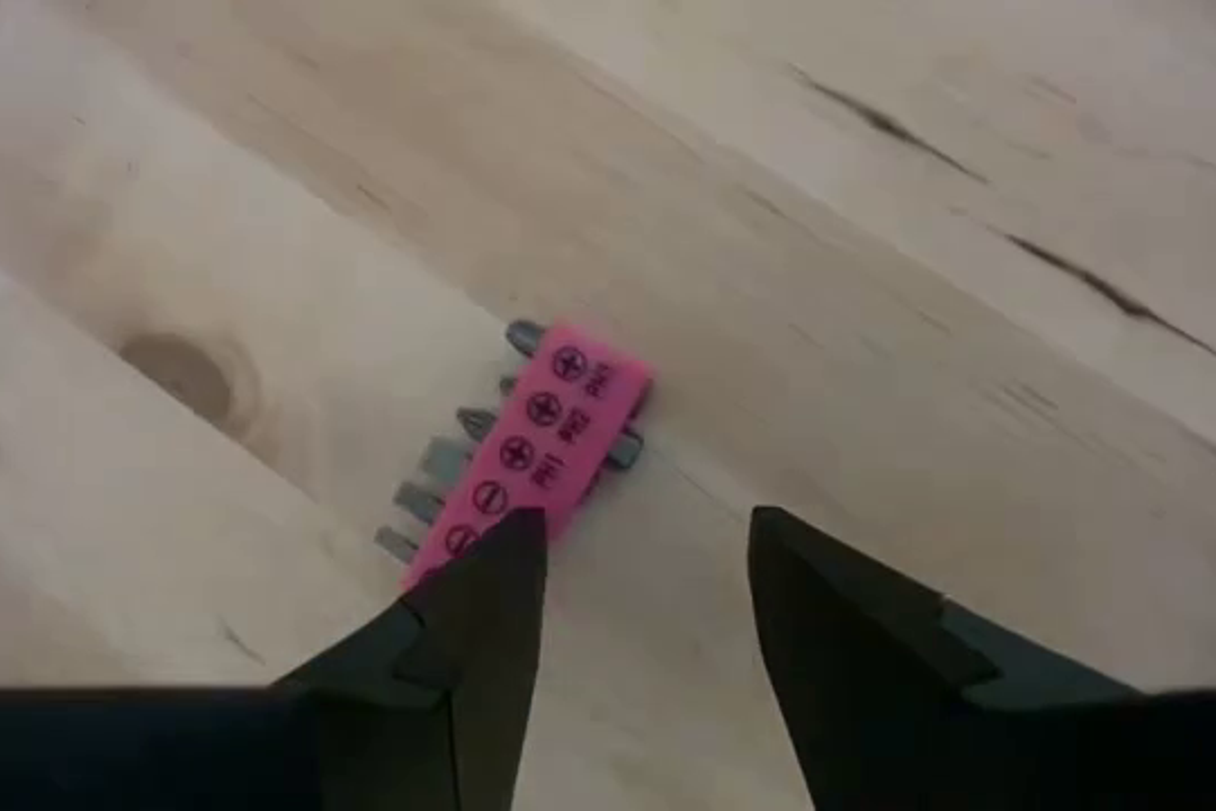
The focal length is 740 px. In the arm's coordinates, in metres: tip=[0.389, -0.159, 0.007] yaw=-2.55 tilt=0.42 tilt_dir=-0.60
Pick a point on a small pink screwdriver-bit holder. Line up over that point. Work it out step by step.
Small pink screwdriver-bit holder: at (584, 381)
Going straight down, the gripper lands at: (650, 526)
Gap right in the image ≈ -0.010 m
Gap up in the image ≈ 0.023 m
Image right, in the arm's axes = (cos(yaw), sin(yaw)) = (cos(-2.55), sin(-2.55)) = (-0.830, -0.558)
Image up, in the arm's axes = (-sin(yaw), cos(yaw)) = (0.558, -0.830)
Move = gap right × image right + gap up × image up = -0.010 × (-0.830, -0.558) + 0.023 × (0.558, -0.830) = (0.021, -0.014) m
Goal = tip + move = (0.389, -0.159) + (0.021, -0.014) = (0.410, -0.173) m
Length of the move = √(0.021² + (-0.014)²) = 0.025 m
Lined up before the move (within 0.02 m)? 0.025 ≥ 0.02, so no
